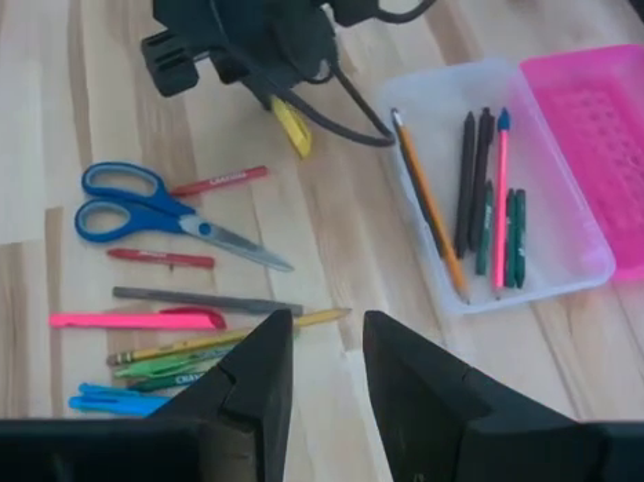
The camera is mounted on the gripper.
Would shifting the green pen at column 483, row 255 to the left, in the camera's view, reduce its clearance from the yellow pencil at column 320, row 317? yes
If this photo were mirrored top-to-bottom, would the yellow pencil at column 320, row 317 appear on the right or left of the green pen at column 483, row 255? left
